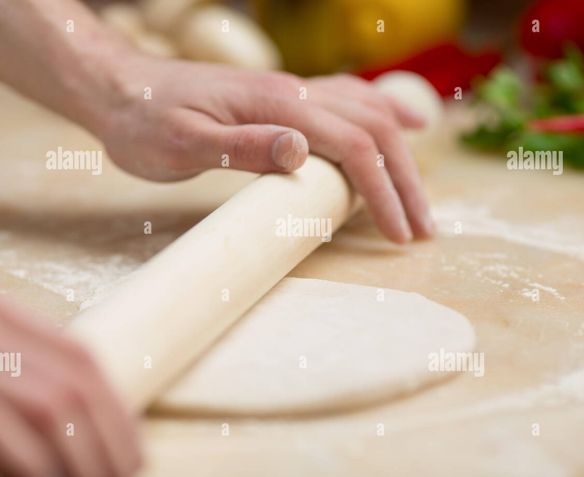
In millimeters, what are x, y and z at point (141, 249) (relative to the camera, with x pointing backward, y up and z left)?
(-1601, -25, 333)

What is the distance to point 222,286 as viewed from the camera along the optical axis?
3.79 feet

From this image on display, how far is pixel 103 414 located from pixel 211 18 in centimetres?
204

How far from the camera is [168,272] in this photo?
110 cm

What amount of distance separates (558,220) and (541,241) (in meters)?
0.16

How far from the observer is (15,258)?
157 cm

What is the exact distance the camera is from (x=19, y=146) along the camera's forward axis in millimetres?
2237

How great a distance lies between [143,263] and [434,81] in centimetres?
156

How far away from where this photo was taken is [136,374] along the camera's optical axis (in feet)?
3.22

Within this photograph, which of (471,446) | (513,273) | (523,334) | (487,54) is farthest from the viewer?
(487,54)

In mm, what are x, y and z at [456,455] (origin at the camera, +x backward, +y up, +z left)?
(-964, -293, -222)

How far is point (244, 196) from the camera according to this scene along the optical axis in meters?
1.35

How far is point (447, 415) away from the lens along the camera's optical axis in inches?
41.2

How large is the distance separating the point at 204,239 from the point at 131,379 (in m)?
0.30

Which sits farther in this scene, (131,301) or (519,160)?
(519,160)

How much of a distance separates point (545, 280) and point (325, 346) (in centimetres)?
56

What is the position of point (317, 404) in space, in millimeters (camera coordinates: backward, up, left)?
(-1038, -241, -37)

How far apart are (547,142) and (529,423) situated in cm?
126

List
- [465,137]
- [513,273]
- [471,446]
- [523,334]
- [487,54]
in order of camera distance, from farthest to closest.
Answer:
[487,54]
[465,137]
[513,273]
[523,334]
[471,446]

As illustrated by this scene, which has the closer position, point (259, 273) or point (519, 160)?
point (259, 273)

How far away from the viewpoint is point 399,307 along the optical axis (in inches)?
50.4

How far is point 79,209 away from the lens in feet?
6.07
